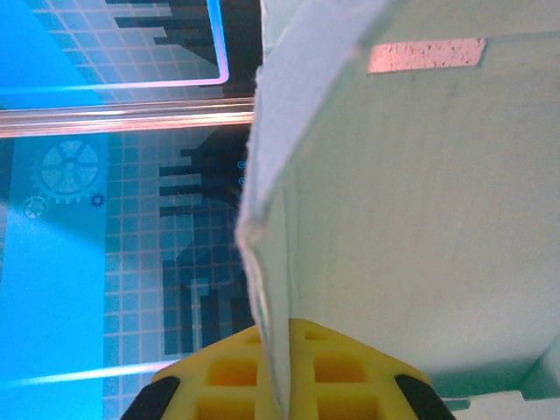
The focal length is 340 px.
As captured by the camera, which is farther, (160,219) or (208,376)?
(160,219)

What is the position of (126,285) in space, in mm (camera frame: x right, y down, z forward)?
(-296, 138, 652)

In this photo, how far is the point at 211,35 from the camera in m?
0.55

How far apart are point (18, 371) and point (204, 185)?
1.539ft

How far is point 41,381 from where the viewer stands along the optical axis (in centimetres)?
60.3

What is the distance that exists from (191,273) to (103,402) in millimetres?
269

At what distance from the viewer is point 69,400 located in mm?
599

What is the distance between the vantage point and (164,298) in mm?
650

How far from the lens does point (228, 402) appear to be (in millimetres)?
58

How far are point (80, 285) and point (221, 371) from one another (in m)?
0.69

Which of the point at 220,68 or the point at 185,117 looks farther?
the point at 185,117

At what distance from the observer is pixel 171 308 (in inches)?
25.47

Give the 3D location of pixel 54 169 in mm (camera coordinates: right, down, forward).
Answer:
(-467, -91, 699)

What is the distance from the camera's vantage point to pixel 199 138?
730 mm

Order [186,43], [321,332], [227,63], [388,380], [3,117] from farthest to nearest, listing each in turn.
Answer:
[3,117]
[227,63]
[186,43]
[321,332]
[388,380]

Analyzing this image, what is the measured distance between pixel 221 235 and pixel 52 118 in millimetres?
422

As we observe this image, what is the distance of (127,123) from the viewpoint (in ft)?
2.33
